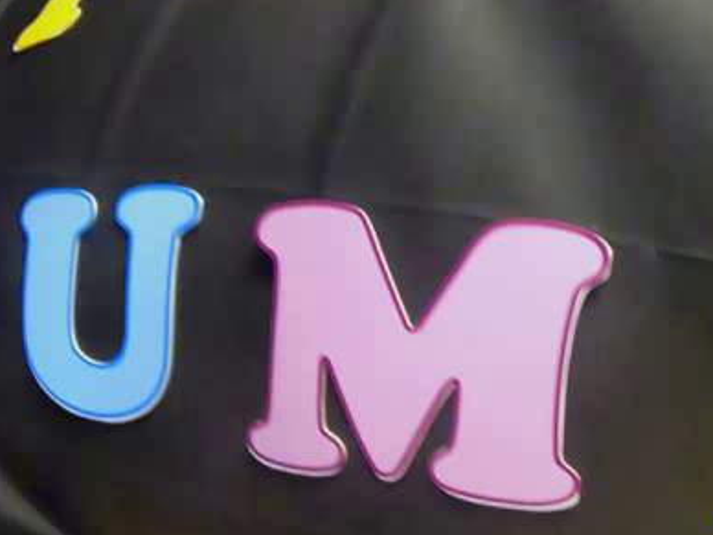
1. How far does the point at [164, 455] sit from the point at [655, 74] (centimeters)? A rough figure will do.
73
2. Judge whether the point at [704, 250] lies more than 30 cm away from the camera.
Yes.
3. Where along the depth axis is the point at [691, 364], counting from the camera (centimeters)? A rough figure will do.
47
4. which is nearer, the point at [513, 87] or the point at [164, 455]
point at [513, 87]
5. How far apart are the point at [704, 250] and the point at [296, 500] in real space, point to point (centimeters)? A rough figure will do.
52
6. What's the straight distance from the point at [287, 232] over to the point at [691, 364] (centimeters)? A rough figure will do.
43
